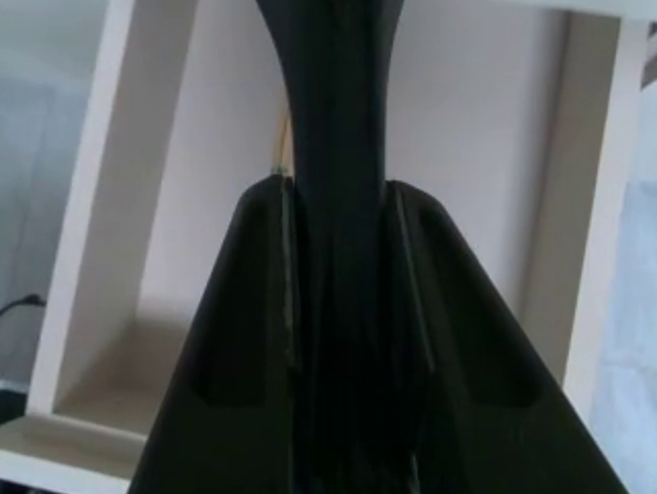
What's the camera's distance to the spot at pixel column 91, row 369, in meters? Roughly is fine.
0.51 m
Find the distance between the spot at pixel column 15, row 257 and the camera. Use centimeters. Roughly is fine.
105 cm
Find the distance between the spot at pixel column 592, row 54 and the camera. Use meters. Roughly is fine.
0.53 m
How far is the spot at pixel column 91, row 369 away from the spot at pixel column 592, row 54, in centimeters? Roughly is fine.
46 cm
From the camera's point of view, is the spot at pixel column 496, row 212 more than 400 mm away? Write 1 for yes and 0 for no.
1
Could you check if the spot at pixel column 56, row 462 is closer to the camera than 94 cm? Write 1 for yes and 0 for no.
1
